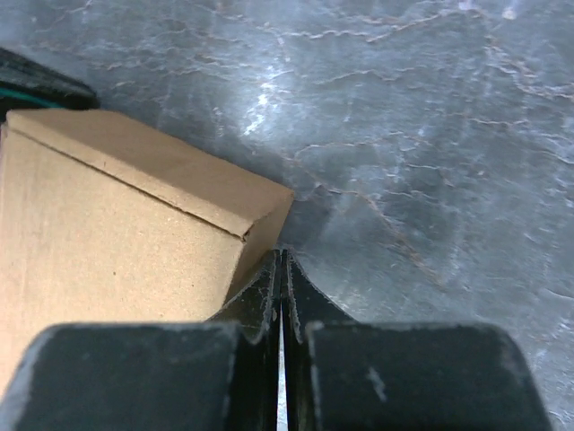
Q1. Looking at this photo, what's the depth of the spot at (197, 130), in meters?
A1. It's 0.151m away.

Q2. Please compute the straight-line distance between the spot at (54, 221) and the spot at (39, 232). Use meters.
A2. ~0.008m

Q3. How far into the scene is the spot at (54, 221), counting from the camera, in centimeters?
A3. The depth is 11.7cm.

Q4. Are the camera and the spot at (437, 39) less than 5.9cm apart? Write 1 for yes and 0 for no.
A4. 0

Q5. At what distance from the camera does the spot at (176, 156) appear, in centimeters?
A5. 12.9cm or so.

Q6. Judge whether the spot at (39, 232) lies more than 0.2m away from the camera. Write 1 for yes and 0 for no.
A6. 0

